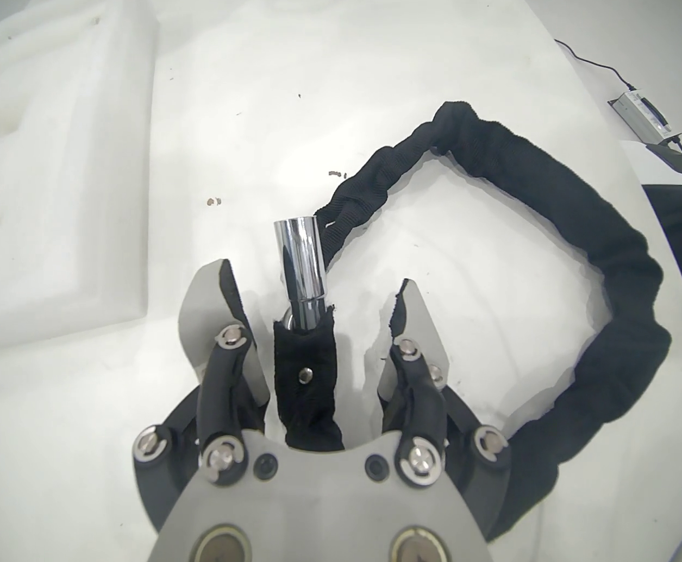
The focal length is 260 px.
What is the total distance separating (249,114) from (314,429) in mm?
208

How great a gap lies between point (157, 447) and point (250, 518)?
1.32 inches

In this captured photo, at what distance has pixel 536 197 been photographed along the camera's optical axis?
0.149 metres

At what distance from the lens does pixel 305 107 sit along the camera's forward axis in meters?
0.186

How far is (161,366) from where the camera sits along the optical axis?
0.126 metres

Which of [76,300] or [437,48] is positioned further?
[437,48]

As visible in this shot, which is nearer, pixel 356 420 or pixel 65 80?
pixel 356 420

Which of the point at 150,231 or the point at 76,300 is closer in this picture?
the point at 76,300

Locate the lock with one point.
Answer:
(622, 319)

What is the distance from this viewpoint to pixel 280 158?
0.171m

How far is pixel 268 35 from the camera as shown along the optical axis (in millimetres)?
215

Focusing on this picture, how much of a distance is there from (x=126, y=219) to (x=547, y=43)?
1.185 feet

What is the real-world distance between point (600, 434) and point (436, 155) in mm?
177

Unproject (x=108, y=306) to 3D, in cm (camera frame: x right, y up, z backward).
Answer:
(-11.5, -1.3, -11.8)

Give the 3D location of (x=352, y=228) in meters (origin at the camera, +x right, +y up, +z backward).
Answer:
(0.006, 0.029, -0.144)

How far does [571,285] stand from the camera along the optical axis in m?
0.146

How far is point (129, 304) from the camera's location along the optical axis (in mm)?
128

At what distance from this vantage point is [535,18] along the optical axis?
231mm
